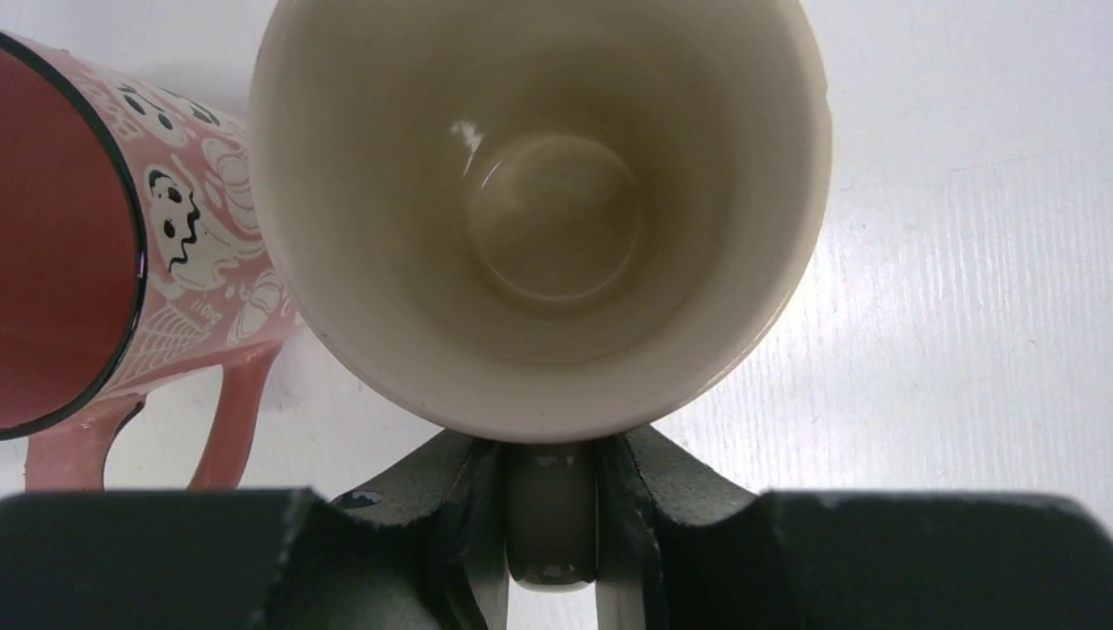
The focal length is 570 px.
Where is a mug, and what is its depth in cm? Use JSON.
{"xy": [542, 163], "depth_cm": 15.8}
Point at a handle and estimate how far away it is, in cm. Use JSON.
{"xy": [67, 449], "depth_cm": 13.3}
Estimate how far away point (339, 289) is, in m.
0.100
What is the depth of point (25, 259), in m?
0.163
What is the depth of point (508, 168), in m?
0.158
